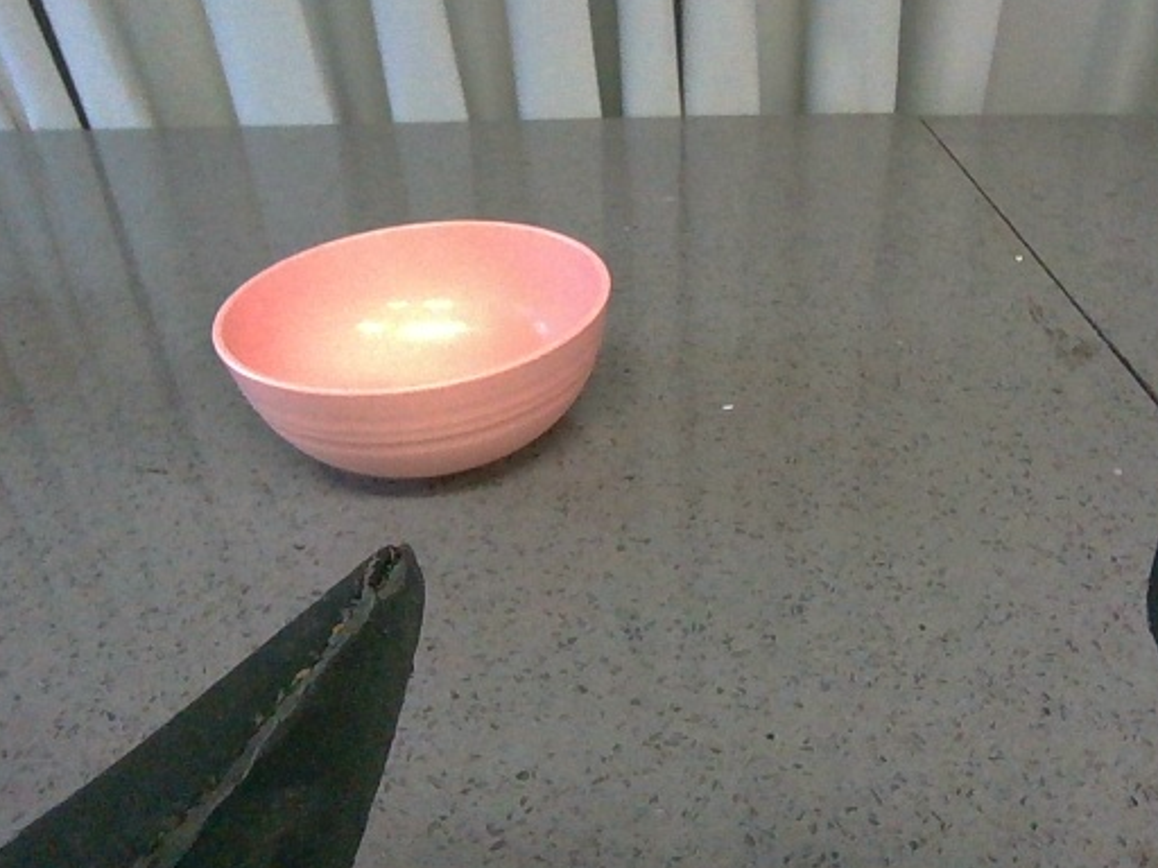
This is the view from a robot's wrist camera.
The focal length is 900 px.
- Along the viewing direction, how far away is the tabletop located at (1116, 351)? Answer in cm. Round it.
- Somewhere near 39 cm.
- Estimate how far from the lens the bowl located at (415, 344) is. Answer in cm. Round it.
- About 38 cm.
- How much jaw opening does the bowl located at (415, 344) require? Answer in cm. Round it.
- I'd estimate 12 cm.
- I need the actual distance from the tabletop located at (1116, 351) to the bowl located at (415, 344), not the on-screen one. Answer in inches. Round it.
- It's about 12 in.
